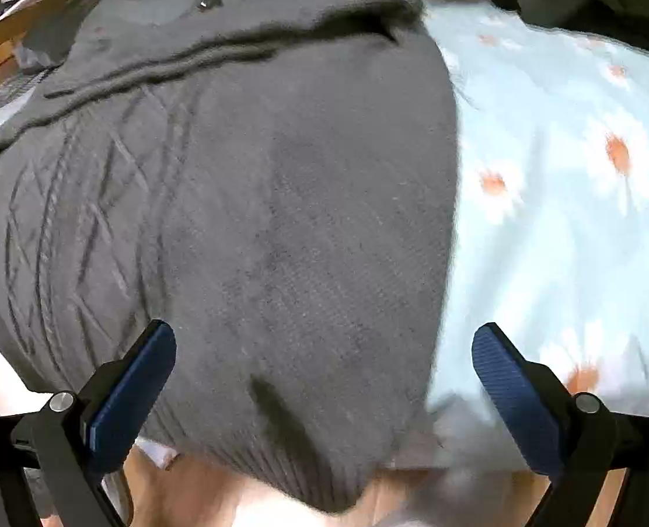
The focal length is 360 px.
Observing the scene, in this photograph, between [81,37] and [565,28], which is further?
[81,37]

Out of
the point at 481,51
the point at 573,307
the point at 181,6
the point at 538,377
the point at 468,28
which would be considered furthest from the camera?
the point at 181,6

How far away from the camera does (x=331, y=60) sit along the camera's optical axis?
0.218 m

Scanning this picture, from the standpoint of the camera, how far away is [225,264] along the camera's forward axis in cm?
17.5

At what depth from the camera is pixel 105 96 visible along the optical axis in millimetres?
261

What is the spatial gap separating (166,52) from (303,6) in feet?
0.418

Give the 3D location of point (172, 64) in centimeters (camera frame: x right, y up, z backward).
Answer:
(-13.1, 16.7, -25.3)

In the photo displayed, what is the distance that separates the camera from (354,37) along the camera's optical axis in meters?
0.233

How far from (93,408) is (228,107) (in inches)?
8.01

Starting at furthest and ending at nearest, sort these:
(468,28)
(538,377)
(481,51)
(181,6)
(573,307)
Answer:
1. (181,6)
2. (468,28)
3. (481,51)
4. (573,307)
5. (538,377)

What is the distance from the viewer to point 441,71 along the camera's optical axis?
7.72 inches

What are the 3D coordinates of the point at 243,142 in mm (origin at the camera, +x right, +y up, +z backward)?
(-47, 69, -197)

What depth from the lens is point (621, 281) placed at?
14.9 centimetres

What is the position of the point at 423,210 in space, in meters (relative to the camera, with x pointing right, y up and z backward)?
(0.048, 0.025, -0.168)

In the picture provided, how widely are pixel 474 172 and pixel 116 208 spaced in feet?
0.708

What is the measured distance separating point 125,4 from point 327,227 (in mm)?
779

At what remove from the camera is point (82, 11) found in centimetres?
56.0

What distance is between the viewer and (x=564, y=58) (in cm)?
21.8

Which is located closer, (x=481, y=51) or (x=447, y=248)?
(x=447, y=248)

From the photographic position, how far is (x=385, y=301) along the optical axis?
0.517ft

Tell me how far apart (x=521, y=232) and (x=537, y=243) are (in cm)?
1.1

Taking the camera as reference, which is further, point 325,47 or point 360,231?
point 325,47

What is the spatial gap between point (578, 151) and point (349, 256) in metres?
0.154
